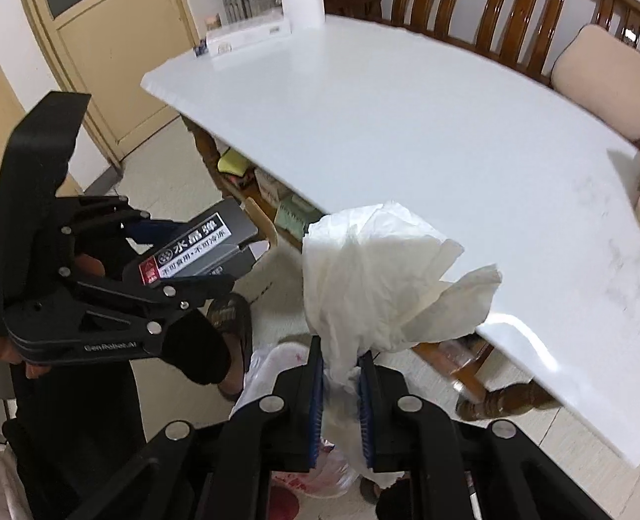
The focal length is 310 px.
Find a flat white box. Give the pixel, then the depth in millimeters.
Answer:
(246, 34), 515 millimeters

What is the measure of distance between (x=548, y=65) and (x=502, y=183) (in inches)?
45.42

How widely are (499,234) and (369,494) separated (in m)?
0.598

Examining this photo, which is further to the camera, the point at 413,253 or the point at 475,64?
the point at 475,64

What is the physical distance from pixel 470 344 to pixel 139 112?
5.499 ft

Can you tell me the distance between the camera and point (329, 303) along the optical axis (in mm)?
103

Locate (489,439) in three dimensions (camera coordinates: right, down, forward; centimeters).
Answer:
(4.1, 4.4, 5.7)

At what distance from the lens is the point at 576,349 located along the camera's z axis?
17.0 centimetres

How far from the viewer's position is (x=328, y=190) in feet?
0.920

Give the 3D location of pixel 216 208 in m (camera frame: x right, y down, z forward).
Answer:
(-0.073, -0.036, 0.204)

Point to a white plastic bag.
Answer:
(291,365)

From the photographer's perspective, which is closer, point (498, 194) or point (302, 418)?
point (302, 418)

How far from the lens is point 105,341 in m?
0.110

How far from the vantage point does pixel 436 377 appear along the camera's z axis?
25.28 inches

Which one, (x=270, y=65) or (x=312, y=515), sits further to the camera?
(x=312, y=515)

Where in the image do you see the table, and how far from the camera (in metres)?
[440, 126], 0.313 metres

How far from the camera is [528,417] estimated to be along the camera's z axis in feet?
1.784

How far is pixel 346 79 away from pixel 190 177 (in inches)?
35.84

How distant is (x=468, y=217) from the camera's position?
0.803 feet

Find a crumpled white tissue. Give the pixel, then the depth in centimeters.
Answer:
[375, 270], 10.7 centimeters

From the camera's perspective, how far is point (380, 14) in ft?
4.025
